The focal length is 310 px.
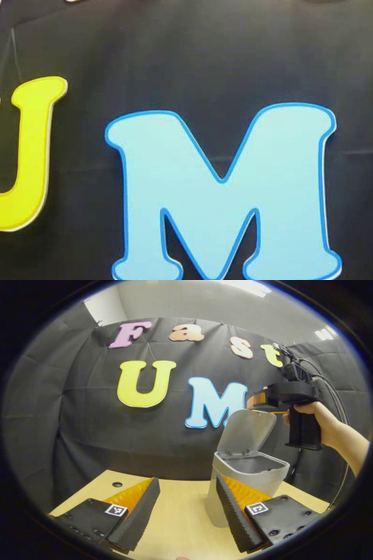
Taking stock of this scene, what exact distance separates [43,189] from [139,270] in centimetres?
21.3

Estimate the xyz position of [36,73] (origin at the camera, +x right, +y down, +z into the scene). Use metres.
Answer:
(-0.279, -0.148, 0.506)

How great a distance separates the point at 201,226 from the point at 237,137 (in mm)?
144

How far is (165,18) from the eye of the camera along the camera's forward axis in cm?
47.6

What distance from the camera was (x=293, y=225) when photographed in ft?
1.218

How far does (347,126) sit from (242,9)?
0.887 feet

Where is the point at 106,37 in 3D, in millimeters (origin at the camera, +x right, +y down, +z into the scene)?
(-142, -205, 492)

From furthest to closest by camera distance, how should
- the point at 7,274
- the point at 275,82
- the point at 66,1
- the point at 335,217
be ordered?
1. the point at 66,1
2. the point at 7,274
3. the point at 275,82
4. the point at 335,217

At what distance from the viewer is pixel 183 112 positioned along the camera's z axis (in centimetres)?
43.5

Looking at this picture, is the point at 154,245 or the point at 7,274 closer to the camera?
the point at 154,245

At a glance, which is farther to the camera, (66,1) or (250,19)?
(66,1)

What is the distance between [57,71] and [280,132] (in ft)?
1.287

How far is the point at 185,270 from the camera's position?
39.1cm

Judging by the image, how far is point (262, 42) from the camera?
437mm

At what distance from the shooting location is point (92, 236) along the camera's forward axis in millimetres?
438

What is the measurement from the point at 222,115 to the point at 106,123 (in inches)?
6.88

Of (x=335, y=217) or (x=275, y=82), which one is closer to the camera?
(x=335, y=217)

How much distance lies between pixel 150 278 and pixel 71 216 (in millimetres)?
167

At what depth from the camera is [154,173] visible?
41.6cm

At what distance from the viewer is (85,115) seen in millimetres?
468

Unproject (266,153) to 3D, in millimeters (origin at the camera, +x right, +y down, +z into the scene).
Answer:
(107, 19, 395)

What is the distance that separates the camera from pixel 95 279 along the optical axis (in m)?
0.430

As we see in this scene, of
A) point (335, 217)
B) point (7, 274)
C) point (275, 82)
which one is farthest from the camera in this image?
point (7, 274)
